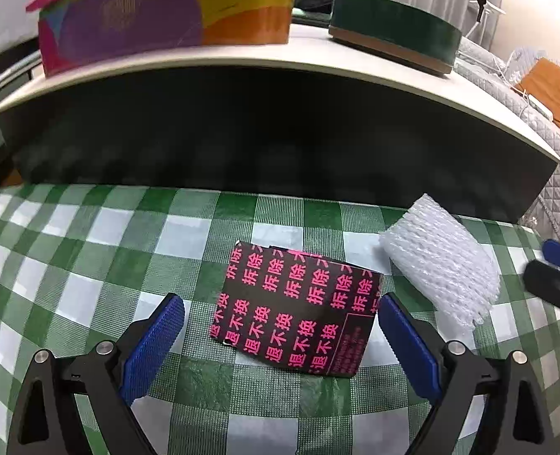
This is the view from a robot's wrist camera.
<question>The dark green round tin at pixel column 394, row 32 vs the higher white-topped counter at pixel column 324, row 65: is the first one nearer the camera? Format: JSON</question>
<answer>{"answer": false}</answer>
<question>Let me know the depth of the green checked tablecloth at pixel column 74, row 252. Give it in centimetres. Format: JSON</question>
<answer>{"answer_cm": 13.6}</answer>
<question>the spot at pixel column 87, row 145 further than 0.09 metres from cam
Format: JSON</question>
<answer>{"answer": true}</answer>
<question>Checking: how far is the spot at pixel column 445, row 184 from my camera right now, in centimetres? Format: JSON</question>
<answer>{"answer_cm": 17.0}</answer>
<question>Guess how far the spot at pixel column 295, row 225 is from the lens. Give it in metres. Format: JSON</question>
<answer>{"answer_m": 0.168}</answer>
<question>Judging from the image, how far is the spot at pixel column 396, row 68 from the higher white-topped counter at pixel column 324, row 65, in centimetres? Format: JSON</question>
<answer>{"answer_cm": 7.8}</answer>
